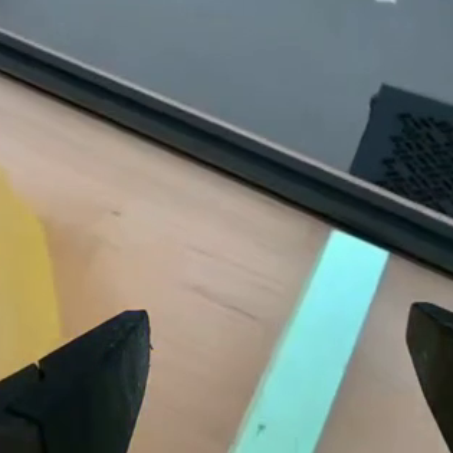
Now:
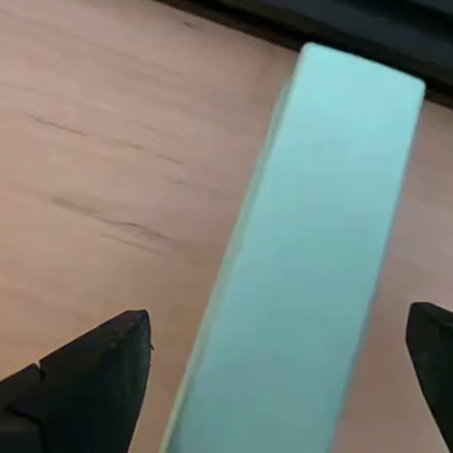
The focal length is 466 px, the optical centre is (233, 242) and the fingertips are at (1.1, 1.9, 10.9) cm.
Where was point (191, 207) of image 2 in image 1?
[267, 301]
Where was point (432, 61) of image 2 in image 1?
[401, 241]
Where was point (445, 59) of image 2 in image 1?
[407, 241]
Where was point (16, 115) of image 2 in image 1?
[179, 243]
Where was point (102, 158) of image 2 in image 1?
[221, 270]
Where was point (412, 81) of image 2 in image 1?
[383, 253]
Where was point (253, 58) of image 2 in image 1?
[308, 226]
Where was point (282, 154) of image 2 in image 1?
[318, 278]
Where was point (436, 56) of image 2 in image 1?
[404, 240]
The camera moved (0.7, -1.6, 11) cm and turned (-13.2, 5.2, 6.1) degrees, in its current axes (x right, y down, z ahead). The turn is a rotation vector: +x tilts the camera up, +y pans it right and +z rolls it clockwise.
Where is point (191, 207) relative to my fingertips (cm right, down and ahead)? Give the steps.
Same point in image 1: (267, 301)
Lens distortion: small
With the camera's turn undone = (267, 301) rotated by (13.2, -5.2, -6.1) degrees = (225, 192)
Parallax in x = 225 - 191 = 34 px
Pixels from centre = 225 - 233 = -8 px
Depth = (focal length * move right - pixels from centre * move ahead) / parallax = (466 * 0.7 - (-8) * 11) / 34 = (326.2 - (-88)) / 34 = 414.2 / 34 = 12.2 cm
Right of the camera = (x - centre x) * depth / focal length = (191 - 233) * 12.2 / 466 = -1.1 cm
Down from the camera = (y - centre y) * depth / focal length = (207 - 242) * 12.2 / 466 = -0.9 cm
From the fingertips = (right, down, depth) - fingertips = (-1.1, -0.9, 12.2) - (1.1, 1.9, 10.9) = (-2.2, -2.8, 1.3) cm
Between the fingers? no
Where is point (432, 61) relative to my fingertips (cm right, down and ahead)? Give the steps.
Same point in image 1: (401, 241)
Lens distortion: small
With the camera's turn undone = (401, 241) rotated by (13.2, -5.2, -6.1) degrees = (352, 117)
Parallax in x = 352 - 432 = -80 px
Pixels from centre = 352 - 233 = 119 px
Depth = (focal length * move right - pixels from centre * move ahead) / parallax = (466 * 0.7 - 119 * 11) / (-80) = (326.2 - 1309) / (-80) = -982.8 / (-80) = 12.3 cm
Right of the camera = (x - centre x) * depth / focal length = (432 - 233) * 12.3 / 466 = 5.3 cm
Down from the camera = (y - centre y) * depth / focal length = (61 - 242) * 12.3 / 466 = -4.8 cm
From the fingertips = (right, down, depth) - fingertips = (5.3, -4.8, 12.3) - (1.1, 1.9, 10.9) = (4.2, -6.7, 1.4) cm
Between the fingers? no
